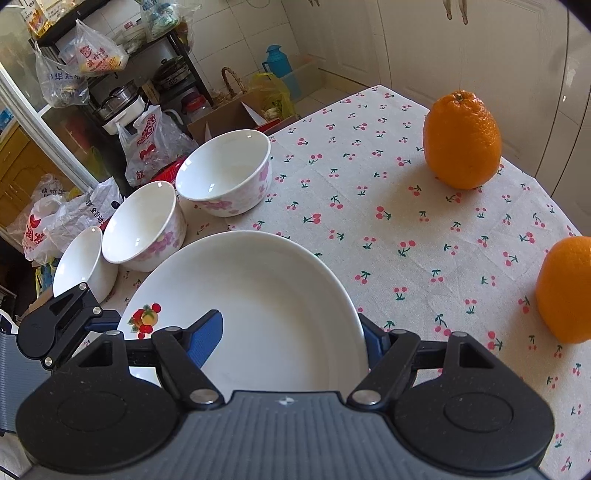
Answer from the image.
### Find out if pixel <90, 185> is farther than 38 centimeters from the camera
Yes.

### Find out if pixel <292, 354> is farther than 20 centimeters from the camera
No.

### Find out if pixel <466, 250> is farther than 30 centimeters from the camera
No.

### Find out if pixel <239, 247> is farther than 30 centimeters from the camera
No.

### Find out if pixel <240, 280> is farther than 30 centimeters from the camera
No.

### Find out if pixel <112, 91> is farther than 45 centimeters from the camera
Yes.

### At what distance from the camera does pixel <106, 149> appear?
115.1 centimeters.

